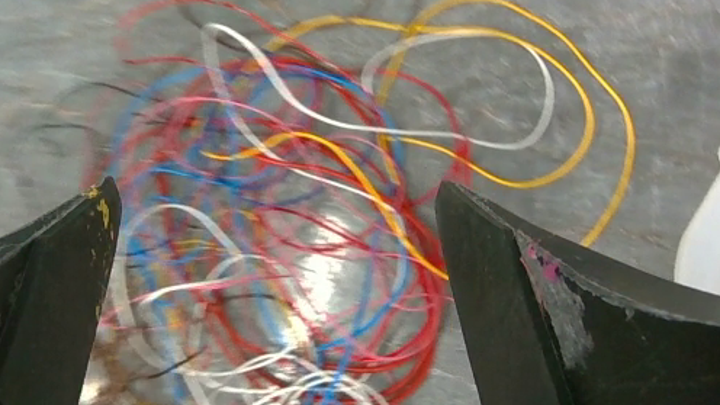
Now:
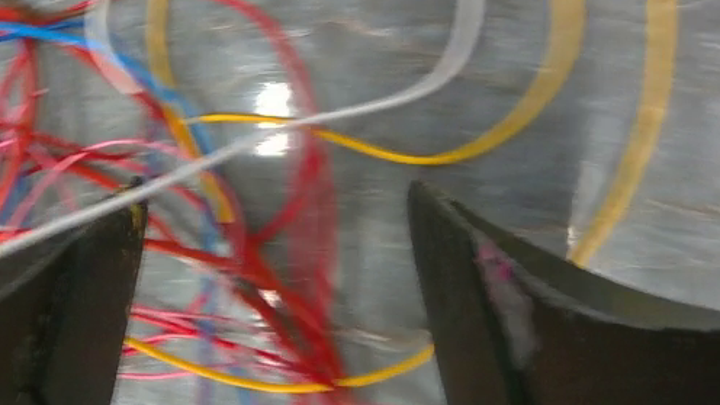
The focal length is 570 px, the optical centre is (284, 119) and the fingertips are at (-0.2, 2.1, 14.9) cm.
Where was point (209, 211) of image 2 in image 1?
[388, 182]
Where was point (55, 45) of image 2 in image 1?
[330, 85]
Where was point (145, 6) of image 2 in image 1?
[381, 79]
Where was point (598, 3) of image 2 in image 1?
[604, 130]
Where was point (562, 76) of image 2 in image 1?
[583, 159]
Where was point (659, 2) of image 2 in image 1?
[633, 136]
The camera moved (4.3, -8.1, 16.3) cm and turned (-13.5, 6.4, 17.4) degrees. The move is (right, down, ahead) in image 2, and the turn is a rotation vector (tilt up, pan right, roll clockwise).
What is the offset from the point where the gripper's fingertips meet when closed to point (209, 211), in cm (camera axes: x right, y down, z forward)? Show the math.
Match in image 1: (388, 182)
Lens distortion: small
Without the rotation = (388, 182) rotated by (13.5, -6.4, -17.4) degrees = (318, 25)
Disparity in y = 25 - 211 = -186 px
Pixels from centre = 25 - 119 = -94 px
Depth = (focal length * move down - pixels from centre * move ahead) / disparity = (570 * (-8.1) - (-94) * 16.3) / (-186) = (-4617 - (-1532.2)) / (-186) = -3084.8 / (-186) = 16.6 cm
Right of the camera = (x - centre x) * depth / focal length = (209 - 284) * 16.6 / 570 = -2.2 cm
Down from the camera = (y - centre y) * depth / focal length = (211 - 119) * 16.6 / 570 = 2.7 cm
Offset = (right, down, depth) - fingertips = (-2.2, 2.7, 16.6) - (-0.2, 2.1, 14.9) = (-2.0, 0.6, 1.7) cm
Would the fingertips close on that exact spot? maybe
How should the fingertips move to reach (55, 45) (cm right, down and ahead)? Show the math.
Match in image 1: (330, 85)
Lens distortion: small
Without the rotation = (330, 85) rotated by (13.5, -6.4, -17.4) degrees = (234, -55)
Disparity in x = 234 - 55 = 179 px
Pixels from centre = 234 - 284 = -50 px
Depth = (focal length * move right - pixels from centre * move ahead) / disparity = (570 * 4.3 - (-50) * 16.3) / 179 = (2451 - (-815)) / 179 = 3266 / 179 = 18.2 cm
Right of the camera = (x - centre x) * depth / focal length = (55 - 284) * 18.2 / 570 = -7.3 cm
Down from the camera = (y - centre y) * depth / focal length = (45 - 119) * 18.2 / 570 = -2.4 cm
Offset = (right, down, depth) - fingertips = (-7.3, -2.4, 18.2) - (-0.2, 2.1, 14.9) = (-7.1, -4.5, 3.3) cm
Would the fingertips close on that exact spot? no
